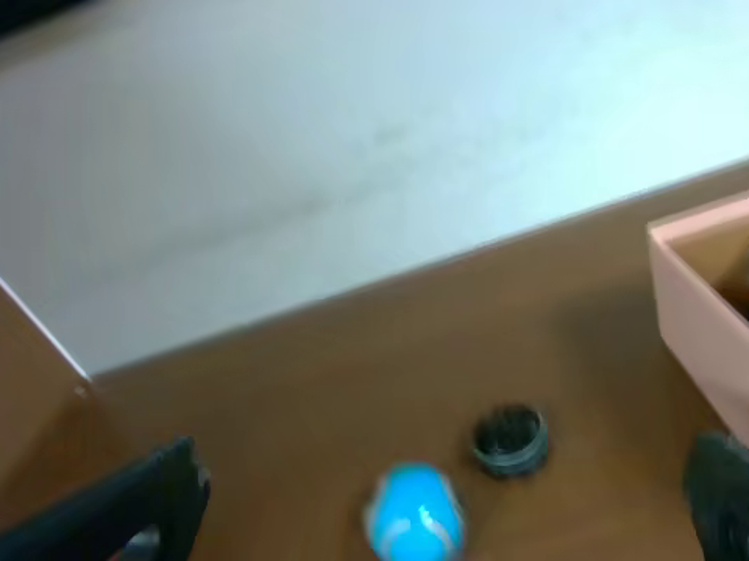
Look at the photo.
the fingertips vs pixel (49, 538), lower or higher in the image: Higher.
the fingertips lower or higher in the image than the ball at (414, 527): Higher.
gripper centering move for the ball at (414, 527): 19 mm to the left; 180 mm down.
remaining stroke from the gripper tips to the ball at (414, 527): 125 mm.
